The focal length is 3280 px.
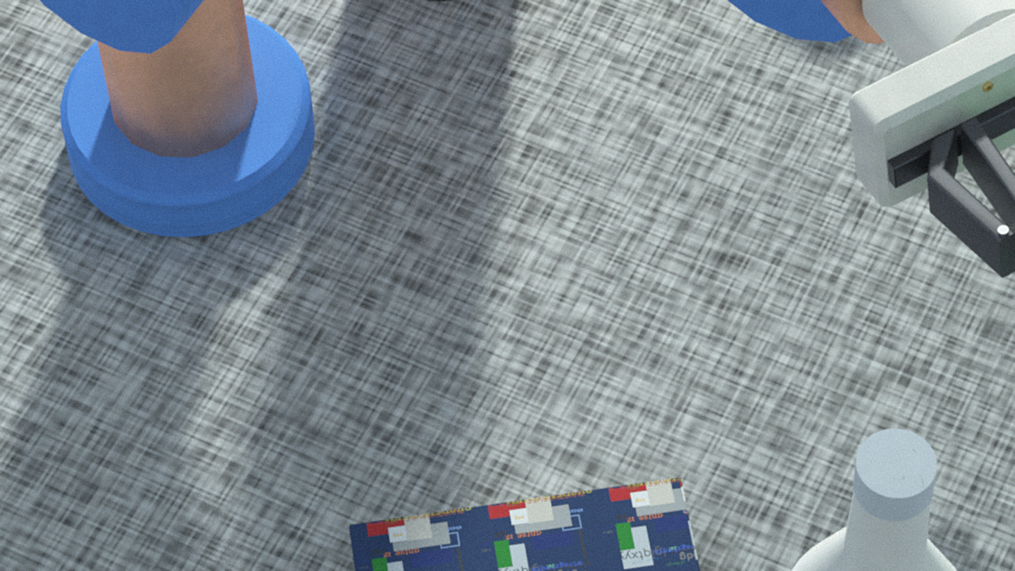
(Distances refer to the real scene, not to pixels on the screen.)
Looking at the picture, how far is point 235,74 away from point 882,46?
0.343 metres

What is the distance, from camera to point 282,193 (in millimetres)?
1651

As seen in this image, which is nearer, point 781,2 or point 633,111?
point 781,2

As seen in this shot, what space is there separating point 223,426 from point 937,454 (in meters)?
0.343

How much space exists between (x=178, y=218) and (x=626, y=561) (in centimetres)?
29.7

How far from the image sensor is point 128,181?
1625 millimetres

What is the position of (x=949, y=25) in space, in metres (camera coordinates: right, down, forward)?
(0.188, -0.110, 1.395)

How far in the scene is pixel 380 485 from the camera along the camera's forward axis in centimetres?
156.4

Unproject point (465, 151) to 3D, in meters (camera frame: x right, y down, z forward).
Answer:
(-0.021, -0.069, 1.673)

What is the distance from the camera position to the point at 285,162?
1636mm

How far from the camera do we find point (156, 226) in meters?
1.638

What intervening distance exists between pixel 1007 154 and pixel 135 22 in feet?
1.490

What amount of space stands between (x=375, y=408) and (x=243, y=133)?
160mm

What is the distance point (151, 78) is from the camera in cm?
158.0

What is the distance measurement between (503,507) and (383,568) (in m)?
0.064

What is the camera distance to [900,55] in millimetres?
1425

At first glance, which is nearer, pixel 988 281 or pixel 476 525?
pixel 476 525

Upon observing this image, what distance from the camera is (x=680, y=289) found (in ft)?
5.321

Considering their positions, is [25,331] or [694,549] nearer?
[694,549]

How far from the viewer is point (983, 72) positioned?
54.05 inches

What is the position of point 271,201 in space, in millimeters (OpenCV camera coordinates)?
(-119, -42, 1648)
